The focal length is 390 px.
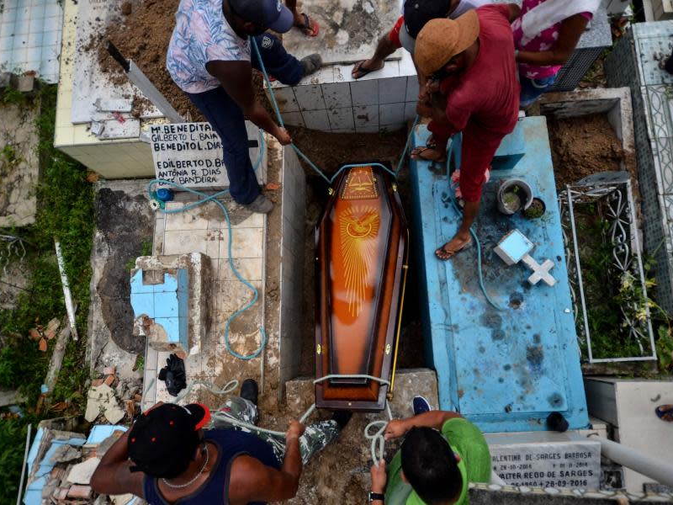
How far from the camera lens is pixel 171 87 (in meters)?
4.52

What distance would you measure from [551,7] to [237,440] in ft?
11.2

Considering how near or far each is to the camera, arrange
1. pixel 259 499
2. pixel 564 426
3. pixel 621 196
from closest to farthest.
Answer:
pixel 259 499 → pixel 564 426 → pixel 621 196

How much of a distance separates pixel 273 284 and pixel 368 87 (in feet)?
7.49

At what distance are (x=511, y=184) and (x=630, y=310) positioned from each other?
6.29 ft

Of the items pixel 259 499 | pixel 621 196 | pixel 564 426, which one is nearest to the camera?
pixel 259 499

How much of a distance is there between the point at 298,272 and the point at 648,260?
3.85 m

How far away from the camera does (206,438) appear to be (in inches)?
92.3

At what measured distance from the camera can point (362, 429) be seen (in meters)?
3.38

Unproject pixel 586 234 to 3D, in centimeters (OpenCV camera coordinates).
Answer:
(290, -21, 441)

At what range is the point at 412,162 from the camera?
4.08 m

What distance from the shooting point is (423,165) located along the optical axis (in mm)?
3890

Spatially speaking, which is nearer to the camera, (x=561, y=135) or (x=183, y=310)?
(x=183, y=310)

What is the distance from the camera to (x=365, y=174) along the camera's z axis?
4.22m

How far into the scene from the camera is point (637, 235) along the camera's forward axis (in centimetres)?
408

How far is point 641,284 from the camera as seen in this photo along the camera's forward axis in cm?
393

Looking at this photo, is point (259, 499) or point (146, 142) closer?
point (259, 499)

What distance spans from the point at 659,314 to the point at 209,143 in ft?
16.0

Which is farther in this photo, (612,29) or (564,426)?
(612,29)

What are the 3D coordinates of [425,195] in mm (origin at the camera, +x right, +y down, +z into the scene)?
(879, -559, 3837)

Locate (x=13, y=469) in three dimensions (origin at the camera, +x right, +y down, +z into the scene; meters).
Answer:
(-3.27, 2.20, 4.16)

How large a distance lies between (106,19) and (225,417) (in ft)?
15.3

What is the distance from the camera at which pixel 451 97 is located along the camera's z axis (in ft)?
7.55
